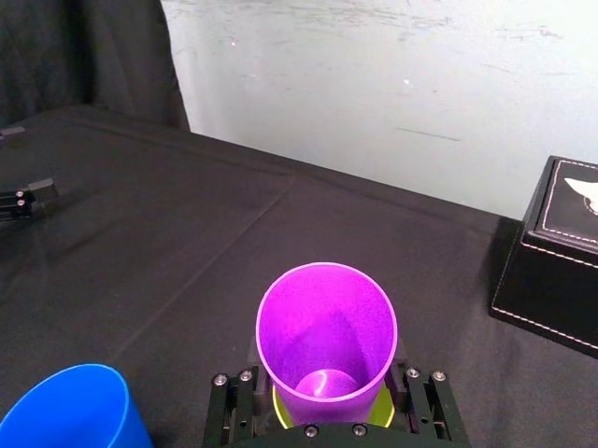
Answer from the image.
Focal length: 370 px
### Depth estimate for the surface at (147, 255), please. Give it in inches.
About 15.7in

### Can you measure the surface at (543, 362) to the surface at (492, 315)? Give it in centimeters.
About 4.9cm

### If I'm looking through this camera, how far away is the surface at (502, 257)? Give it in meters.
About 0.369m

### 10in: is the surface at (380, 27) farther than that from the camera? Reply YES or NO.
YES

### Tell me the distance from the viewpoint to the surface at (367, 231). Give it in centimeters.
About 41.0cm

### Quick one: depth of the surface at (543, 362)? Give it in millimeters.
About 282mm

